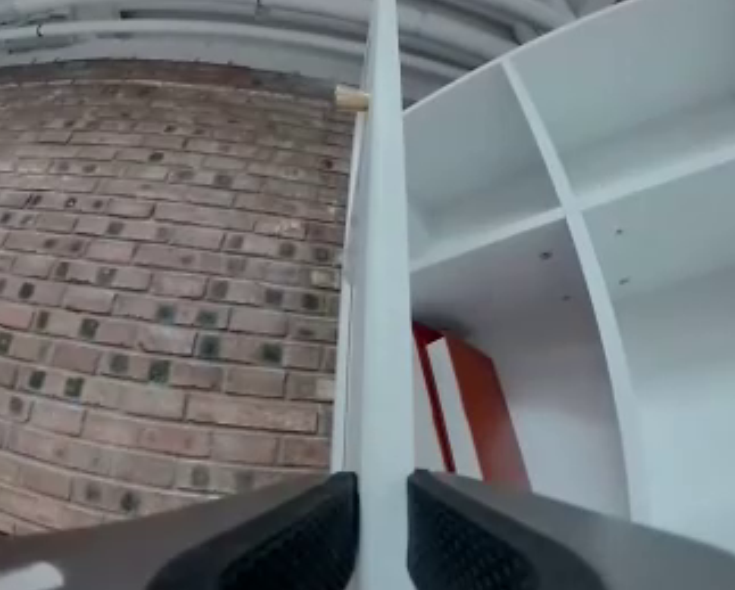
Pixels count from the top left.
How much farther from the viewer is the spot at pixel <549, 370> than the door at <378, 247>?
~33.7 centimetres

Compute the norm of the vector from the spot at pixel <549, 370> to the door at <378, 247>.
~44.9 centimetres

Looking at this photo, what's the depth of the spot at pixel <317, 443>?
~59.5 centimetres

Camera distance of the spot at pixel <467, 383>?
~41.2 centimetres

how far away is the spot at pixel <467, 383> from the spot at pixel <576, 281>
~19.4 centimetres

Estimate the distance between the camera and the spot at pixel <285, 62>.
~109.0 centimetres

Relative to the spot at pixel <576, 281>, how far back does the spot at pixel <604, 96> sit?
~6.2 centimetres

